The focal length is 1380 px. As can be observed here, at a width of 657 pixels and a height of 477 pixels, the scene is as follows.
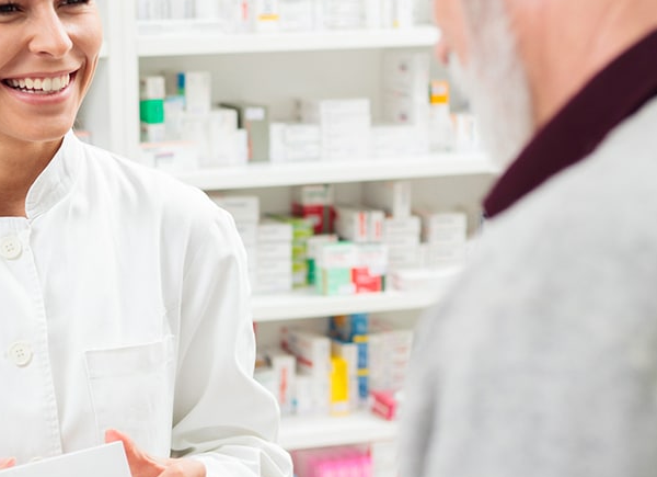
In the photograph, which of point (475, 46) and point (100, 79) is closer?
point (475, 46)

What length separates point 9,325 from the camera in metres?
1.60

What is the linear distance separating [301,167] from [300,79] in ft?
1.33

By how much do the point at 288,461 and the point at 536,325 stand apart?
1.19m

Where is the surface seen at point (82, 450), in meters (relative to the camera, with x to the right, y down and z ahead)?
(-0.27, 0.24, 1.53)

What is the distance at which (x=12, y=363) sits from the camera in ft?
5.22

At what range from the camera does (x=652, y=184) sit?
66 cm

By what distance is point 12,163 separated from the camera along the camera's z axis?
1.67 metres

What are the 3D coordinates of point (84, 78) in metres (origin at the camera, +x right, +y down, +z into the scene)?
(-0.30, -0.20, 1.70)

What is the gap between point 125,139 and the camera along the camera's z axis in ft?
11.0

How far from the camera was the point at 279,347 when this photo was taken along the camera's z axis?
12.9 ft

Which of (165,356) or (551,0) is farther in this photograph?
(165,356)

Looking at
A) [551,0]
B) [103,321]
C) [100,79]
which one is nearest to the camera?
[551,0]

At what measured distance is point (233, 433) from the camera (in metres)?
1.75

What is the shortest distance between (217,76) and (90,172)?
210cm

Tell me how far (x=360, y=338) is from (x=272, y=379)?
0.96 feet

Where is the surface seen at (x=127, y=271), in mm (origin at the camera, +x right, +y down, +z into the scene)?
(-246, 40, 1688)

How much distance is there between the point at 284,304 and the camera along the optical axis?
11.8ft

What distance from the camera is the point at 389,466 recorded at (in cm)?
380

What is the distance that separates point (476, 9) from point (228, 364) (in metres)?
0.99

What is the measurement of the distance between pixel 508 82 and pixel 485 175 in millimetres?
3334

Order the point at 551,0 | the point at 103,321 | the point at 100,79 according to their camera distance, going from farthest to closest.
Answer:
the point at 100,79 → the point at 103,321 → the point at 551,0

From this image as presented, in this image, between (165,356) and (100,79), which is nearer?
(165,356)
